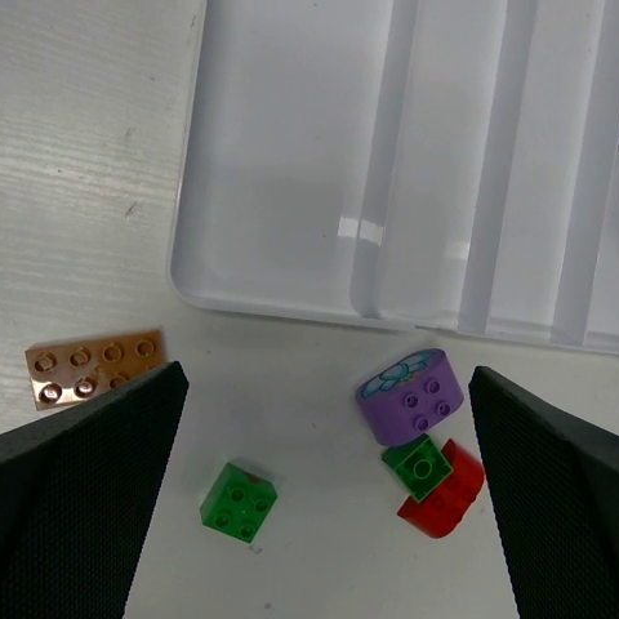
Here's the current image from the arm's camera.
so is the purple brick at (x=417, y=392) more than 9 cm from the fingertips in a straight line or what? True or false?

true

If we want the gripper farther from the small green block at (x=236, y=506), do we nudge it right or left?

right

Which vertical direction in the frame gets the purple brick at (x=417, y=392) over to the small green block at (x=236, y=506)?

down

